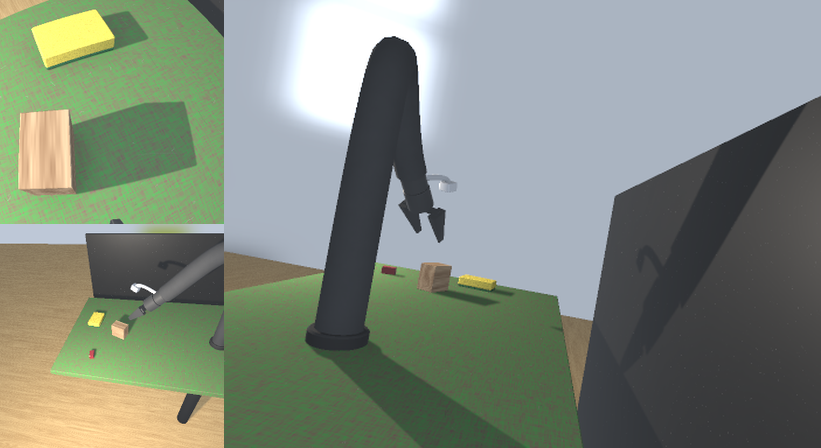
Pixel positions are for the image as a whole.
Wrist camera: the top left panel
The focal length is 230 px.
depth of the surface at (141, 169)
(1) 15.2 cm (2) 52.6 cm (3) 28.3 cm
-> 3
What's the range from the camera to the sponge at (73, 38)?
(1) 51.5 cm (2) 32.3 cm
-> 2
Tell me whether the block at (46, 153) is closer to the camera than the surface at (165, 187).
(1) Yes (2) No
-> 1
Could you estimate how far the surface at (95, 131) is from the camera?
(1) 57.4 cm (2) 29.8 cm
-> 2
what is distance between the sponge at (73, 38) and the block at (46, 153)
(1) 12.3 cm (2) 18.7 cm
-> 2
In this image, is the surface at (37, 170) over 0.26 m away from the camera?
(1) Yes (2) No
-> 2
